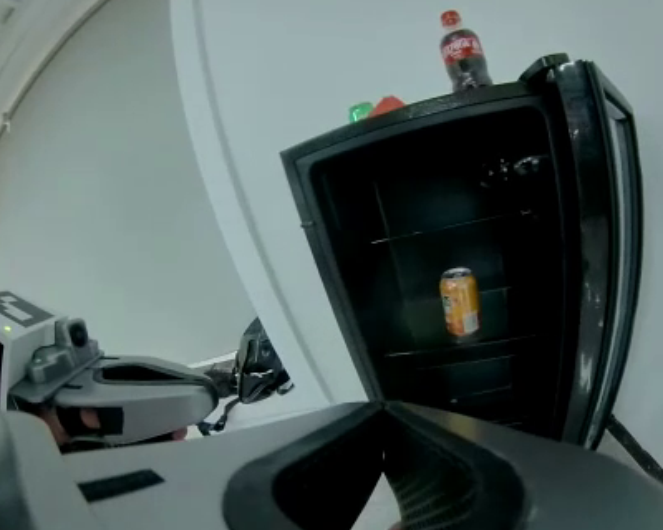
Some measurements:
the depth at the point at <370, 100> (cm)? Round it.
57 cm from the camera.
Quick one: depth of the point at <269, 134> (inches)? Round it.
I'd say 27 in.
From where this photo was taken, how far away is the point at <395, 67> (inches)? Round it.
It's roughly 21 in from the lens.
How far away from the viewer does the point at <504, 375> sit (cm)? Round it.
I'd estimate 62 cm.
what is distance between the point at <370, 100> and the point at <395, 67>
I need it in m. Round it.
Around 0.11 m.
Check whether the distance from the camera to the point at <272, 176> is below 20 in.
no
